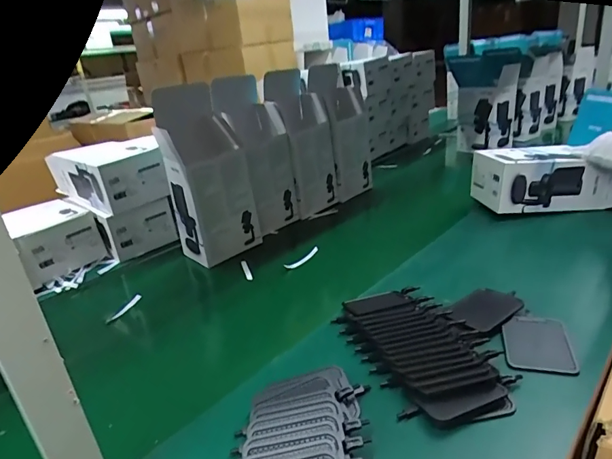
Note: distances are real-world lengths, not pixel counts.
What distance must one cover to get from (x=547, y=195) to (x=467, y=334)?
0.501 m

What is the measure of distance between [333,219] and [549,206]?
0.506 metres

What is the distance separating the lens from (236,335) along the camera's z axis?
0.988m

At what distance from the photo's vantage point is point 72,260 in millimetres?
931

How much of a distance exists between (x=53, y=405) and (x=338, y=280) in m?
0.956

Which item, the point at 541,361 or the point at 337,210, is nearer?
the point at 541,361

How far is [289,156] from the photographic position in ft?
3.480

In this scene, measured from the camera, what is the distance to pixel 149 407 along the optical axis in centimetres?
96.5

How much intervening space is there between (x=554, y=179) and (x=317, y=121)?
1.954ft

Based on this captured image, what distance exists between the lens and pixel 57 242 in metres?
0.910

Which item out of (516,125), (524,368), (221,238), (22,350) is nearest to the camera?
(22,350)

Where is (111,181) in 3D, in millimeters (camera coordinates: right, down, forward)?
(-420, -103, 905)

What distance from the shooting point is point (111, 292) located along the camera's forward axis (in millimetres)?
947

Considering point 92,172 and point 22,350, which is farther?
point 92,172

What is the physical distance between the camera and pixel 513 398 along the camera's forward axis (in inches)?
18.77

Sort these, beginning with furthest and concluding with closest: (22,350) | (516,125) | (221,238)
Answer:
(516,125) → (221,238) → (22,350)

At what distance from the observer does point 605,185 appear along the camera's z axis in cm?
88.2

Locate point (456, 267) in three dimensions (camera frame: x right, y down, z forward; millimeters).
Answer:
(279, 70, 776)

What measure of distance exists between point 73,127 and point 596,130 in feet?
7.001

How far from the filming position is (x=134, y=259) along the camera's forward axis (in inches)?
38.08

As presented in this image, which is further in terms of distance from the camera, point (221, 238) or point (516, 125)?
point (516, 125)

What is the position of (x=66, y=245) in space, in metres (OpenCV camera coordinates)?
(-0.526, 0.035, 0.920)

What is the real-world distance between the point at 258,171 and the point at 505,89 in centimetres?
99.7
